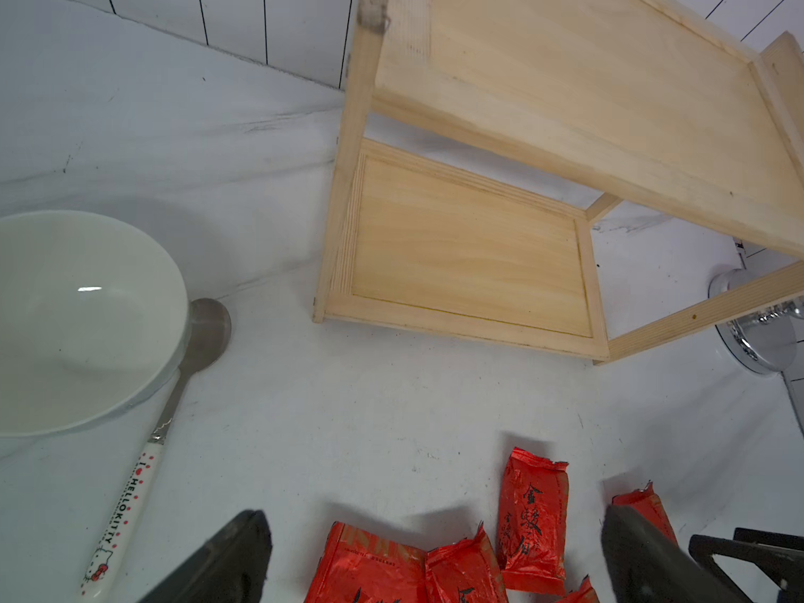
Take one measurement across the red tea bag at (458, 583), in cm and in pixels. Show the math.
True size ≈ 5.5 cm
Edges: (426, 587), (502, 580)
Size in pixels = sqrt((502 - 426)^2 + (587 - 580)^2) = 76 px
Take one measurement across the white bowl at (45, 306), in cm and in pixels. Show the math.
True size ≈ 11.5 cm
Edges: (43, 211), (43, 432)
Size in pixels = 432 - 211 = 221 px
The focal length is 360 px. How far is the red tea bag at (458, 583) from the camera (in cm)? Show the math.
Depth = focal length * true size / size in pixels = 360 * 5.5 / 76 = 26.1 cm
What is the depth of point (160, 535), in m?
0.221
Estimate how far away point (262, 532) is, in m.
0.088
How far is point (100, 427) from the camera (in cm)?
22.7
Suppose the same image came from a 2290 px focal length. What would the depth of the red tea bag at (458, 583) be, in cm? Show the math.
Depth = focal length * true size / size in pixels = 2290 * 5.5 / 76 = 165.7 cm
